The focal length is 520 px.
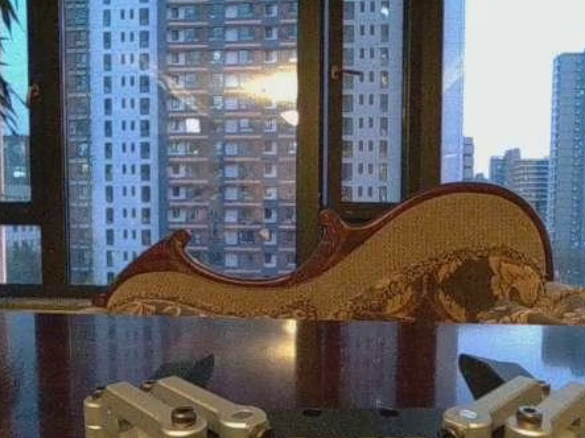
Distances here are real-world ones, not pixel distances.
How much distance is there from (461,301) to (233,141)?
1.33 metres

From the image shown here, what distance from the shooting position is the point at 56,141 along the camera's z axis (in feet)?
7.91

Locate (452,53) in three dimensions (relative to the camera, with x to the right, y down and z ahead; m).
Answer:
(0.702, -0.727, 2.264)

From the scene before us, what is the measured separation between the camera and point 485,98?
7.401 feet

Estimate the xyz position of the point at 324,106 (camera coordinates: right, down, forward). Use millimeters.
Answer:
(142, -498, 2299)

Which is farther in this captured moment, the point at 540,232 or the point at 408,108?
the point at 408,108

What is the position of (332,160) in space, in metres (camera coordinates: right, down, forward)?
(0.174, -0.255, 2.256)

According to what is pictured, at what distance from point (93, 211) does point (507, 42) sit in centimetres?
201.6

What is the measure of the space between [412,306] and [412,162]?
0.96 metres

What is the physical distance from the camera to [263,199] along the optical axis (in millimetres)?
2384

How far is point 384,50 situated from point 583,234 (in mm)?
1193

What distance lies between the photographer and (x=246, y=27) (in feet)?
7.71

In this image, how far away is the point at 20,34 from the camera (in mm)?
2356

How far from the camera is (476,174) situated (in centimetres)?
226.6

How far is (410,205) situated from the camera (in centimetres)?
171.1

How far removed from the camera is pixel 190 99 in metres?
2.39

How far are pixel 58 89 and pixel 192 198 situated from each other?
0.77m

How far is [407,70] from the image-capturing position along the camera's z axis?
227.7 cm

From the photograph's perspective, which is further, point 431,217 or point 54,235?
point 54,235

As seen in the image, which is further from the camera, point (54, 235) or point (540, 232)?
point (54, 235)

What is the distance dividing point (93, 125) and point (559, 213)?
2140 millimetres
